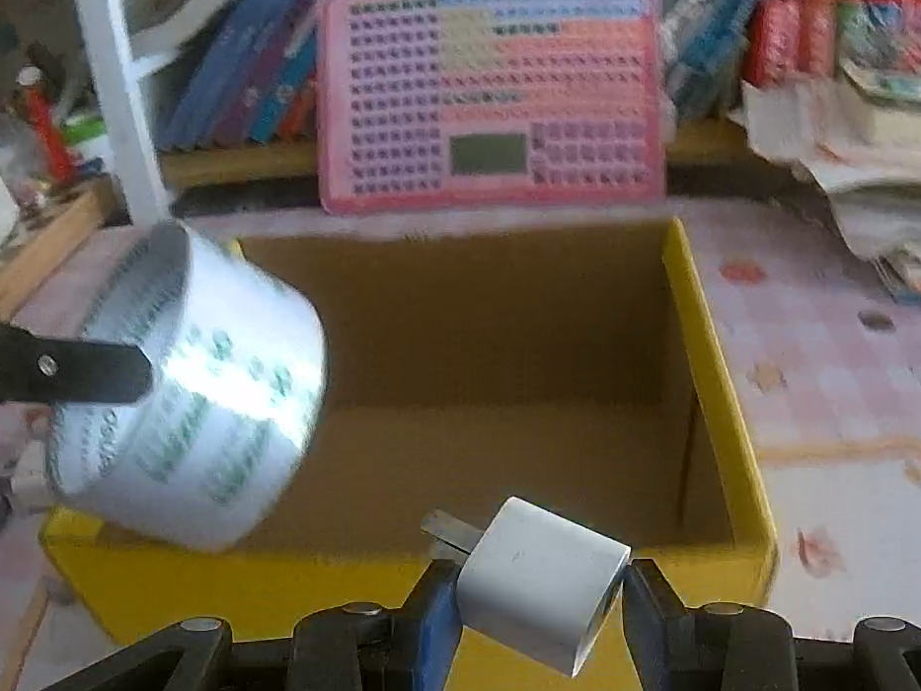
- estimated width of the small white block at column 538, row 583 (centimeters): 3
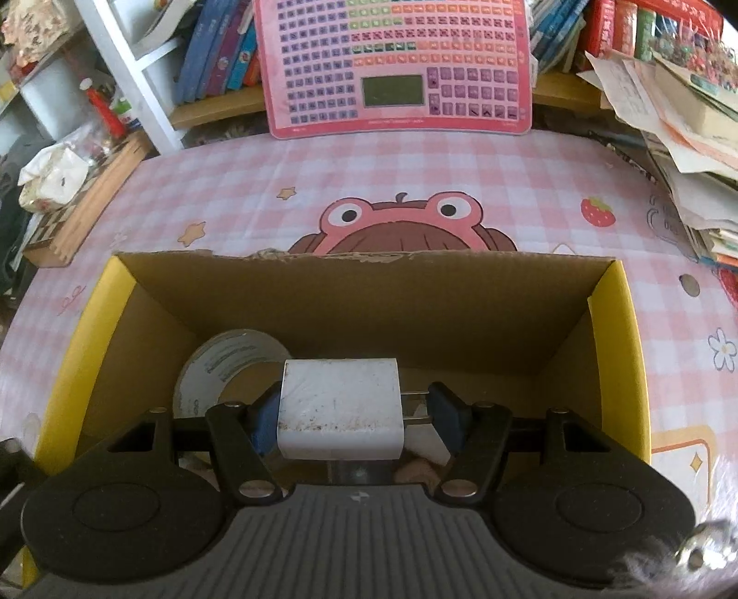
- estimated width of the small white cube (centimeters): 4
